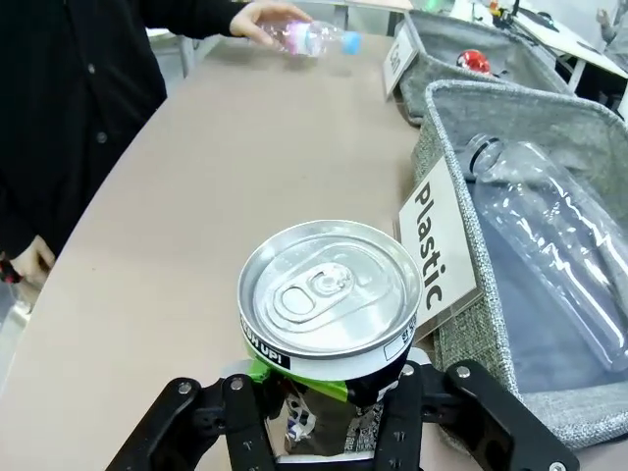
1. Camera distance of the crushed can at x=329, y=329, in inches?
About 4.0 in.
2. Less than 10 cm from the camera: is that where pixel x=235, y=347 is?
No.
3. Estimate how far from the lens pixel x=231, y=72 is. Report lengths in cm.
About 47.8 cm.
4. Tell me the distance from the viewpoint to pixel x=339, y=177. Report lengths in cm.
About 33.3 cm.
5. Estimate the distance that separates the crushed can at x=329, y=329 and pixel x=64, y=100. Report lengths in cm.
About 40.1 cm.
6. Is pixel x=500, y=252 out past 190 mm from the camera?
Yes.
